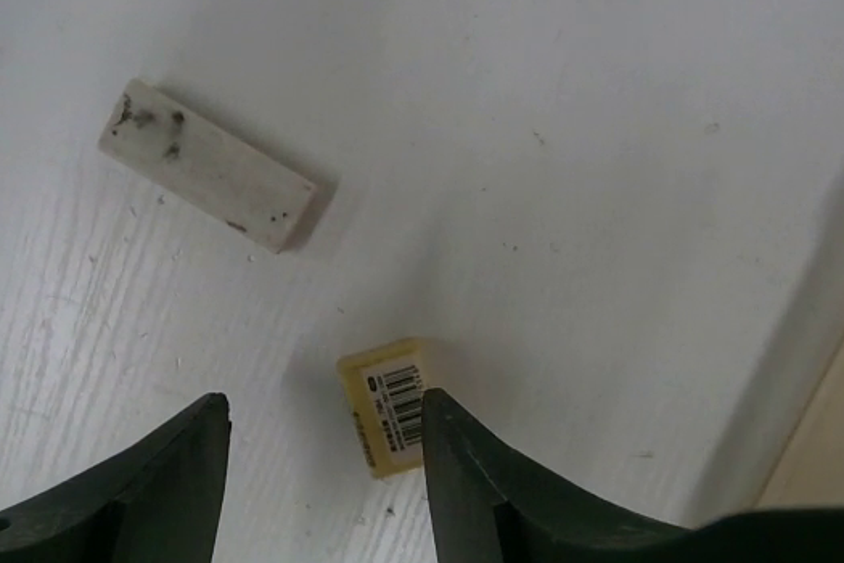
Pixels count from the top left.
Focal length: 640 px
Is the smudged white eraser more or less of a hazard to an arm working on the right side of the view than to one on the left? Less.
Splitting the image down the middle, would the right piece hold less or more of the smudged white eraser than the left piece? Less.
